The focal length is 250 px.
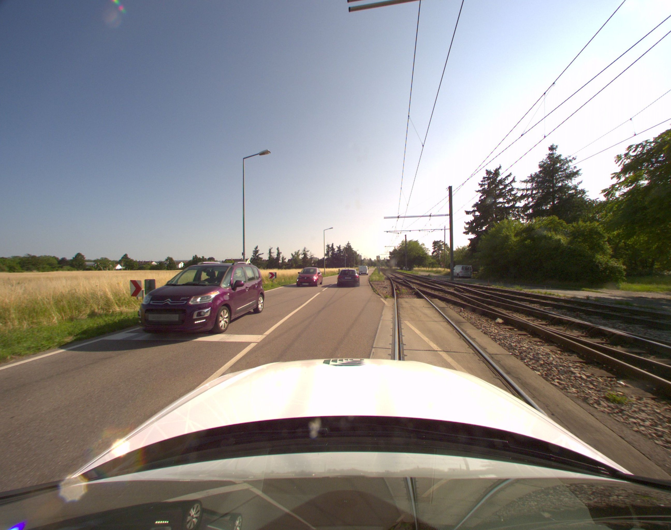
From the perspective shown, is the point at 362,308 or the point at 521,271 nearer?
the point at 362,308

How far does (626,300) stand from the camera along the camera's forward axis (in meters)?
12.5

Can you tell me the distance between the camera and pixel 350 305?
9702 millimetres

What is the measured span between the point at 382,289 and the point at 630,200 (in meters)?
14.5

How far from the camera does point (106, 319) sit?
20.7ft

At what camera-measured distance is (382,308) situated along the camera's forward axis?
9.22 metres

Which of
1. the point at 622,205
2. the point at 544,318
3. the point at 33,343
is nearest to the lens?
the point at 33,343

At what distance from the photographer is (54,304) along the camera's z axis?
265 inches

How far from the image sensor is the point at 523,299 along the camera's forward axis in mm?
11991

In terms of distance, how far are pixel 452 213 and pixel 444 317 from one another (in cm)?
2434

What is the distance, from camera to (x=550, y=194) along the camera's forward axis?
3918 centimetres

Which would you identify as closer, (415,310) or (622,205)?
(415,310)

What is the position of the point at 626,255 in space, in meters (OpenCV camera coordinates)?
(38.73, -1.02, 33.97)

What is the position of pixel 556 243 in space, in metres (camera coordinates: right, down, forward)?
(18.76, -1.69, 21.74)

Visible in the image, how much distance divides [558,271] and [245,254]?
25.1 m

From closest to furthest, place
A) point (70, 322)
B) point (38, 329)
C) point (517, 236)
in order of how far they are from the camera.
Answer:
point (38, 329) → point (70, 322) → point (517, 236)

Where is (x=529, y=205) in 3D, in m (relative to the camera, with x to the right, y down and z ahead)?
(32.72, -9.81, 43.35)

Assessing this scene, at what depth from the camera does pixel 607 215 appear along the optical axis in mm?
15367

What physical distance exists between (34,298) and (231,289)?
510 centimetres

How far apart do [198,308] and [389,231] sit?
2638 cm

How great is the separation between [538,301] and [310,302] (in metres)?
9.98

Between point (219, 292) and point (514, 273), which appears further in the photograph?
point (514, 273)

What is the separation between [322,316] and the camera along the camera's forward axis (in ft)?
24.8
